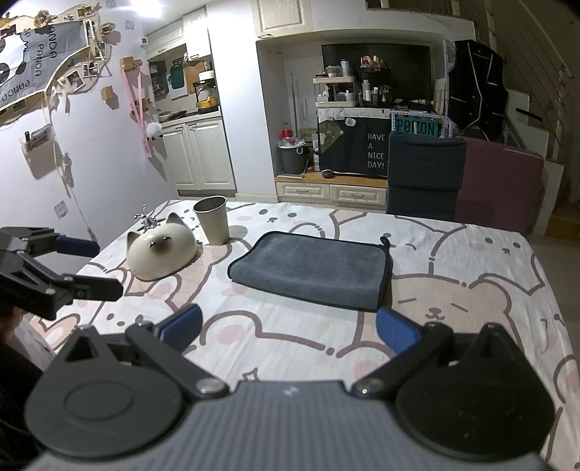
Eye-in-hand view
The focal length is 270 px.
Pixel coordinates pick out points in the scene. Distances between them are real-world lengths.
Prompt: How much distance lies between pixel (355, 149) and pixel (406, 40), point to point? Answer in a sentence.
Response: The vector from pixel (355, 149) to pixel (406, 40) has a length of 1.12 m.

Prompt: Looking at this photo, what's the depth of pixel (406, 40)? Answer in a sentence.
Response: Along the camera's viewing axis, pixel (406, 40) is 1.58 m out.

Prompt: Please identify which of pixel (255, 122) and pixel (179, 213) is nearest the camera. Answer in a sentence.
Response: Looking at pixel (255, 122) and pixel (179, 213), what sits nearer the lens is pixel (179, 213).

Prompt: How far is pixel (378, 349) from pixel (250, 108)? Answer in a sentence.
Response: The real-world distance between pixel (378, 349) and pixel (250, 108) is approximately 2.22 m.

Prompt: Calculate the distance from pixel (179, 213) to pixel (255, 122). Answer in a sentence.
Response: The 3D distance between pixel (179, 213) and pixel (255, 122) comes to 1.62 m.

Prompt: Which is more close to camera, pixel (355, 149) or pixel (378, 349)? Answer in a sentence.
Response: Between pixel (378, 349) and pixel (355, 149), the nearer to the camera turns out to be pixel (378, 349).

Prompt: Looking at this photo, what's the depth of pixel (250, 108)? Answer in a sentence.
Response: The camera sees pixel (250, 108) at a depth of 2.08 m.

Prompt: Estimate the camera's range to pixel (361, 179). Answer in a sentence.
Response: From the viewpoint of this photo, pixel (361, 179) is 2.19 m away.

